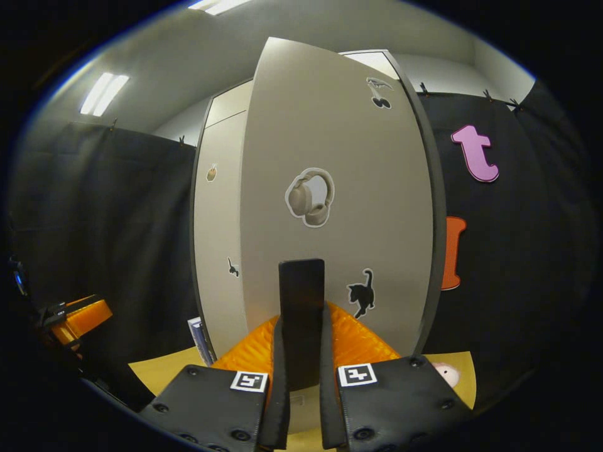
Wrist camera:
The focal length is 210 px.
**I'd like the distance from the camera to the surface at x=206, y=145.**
I'd say 17.6 inches.

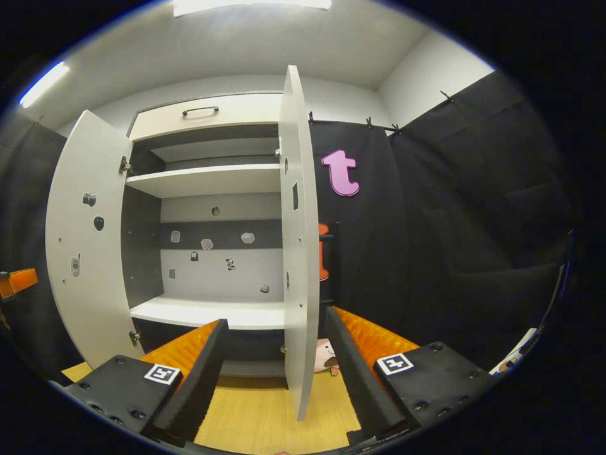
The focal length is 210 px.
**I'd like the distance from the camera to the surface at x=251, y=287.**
I'd say 28.2 inches.

